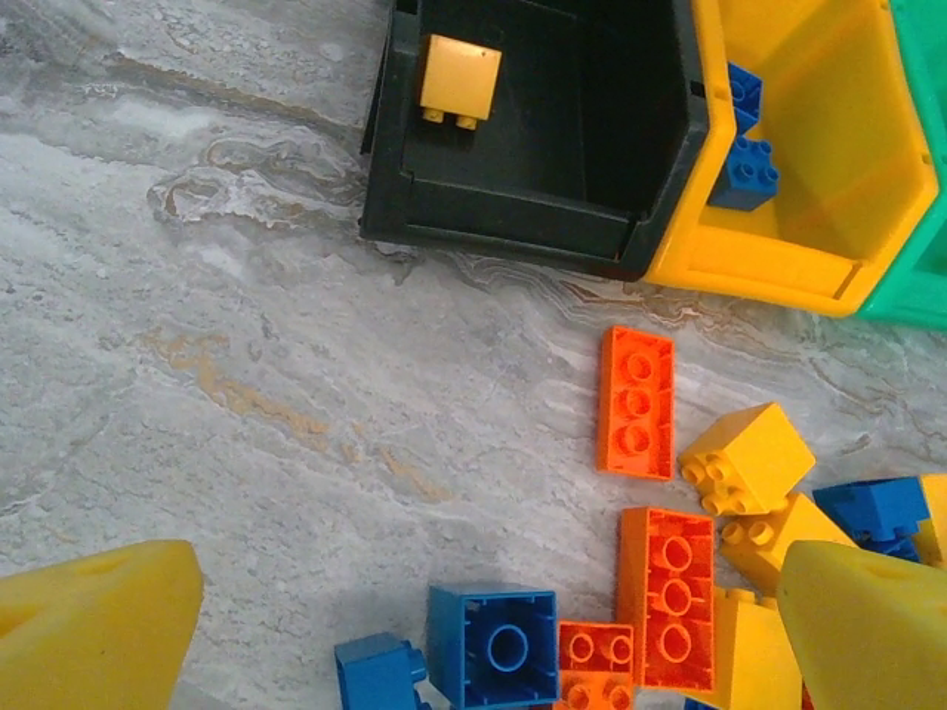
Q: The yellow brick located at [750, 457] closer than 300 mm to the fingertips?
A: yep
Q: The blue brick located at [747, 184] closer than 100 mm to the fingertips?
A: nope
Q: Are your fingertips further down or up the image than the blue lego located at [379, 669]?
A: up
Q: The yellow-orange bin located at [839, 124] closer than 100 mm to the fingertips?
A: nope
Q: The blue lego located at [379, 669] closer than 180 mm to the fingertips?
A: yep
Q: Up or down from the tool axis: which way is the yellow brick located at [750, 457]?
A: down
